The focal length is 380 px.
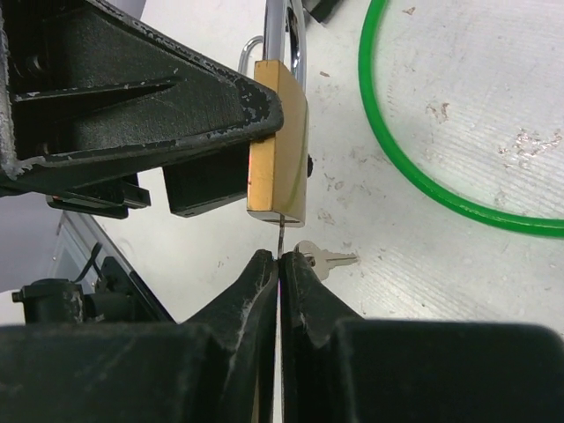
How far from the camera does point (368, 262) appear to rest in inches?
13.02

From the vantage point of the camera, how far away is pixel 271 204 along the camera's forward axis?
121 millimetres

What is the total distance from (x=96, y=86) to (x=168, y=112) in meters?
0.024

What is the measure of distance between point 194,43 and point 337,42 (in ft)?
0.757

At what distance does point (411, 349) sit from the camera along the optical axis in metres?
0.033

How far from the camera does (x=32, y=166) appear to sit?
4.34 inches

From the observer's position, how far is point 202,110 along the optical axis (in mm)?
121

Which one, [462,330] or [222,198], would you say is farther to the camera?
[222,198]

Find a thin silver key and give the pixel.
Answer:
[281, 236]

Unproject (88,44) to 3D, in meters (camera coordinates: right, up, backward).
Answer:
(-0.065, 0.056, -0.128)

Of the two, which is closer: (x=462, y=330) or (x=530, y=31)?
(x=462, y=330)

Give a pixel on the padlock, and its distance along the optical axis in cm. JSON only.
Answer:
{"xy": [277, 141], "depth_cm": 12.3}

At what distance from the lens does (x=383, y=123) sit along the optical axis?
32.5 centimetres

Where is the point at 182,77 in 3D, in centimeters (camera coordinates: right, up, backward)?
(-3.2, 4.3, -12.3)

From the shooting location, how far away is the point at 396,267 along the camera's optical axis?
31.5 centimetres

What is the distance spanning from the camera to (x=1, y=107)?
4.42 inches

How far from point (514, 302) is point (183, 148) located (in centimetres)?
25.1

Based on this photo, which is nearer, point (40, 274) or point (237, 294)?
point (237, 294)

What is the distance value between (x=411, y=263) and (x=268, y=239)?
15.4 centimetres
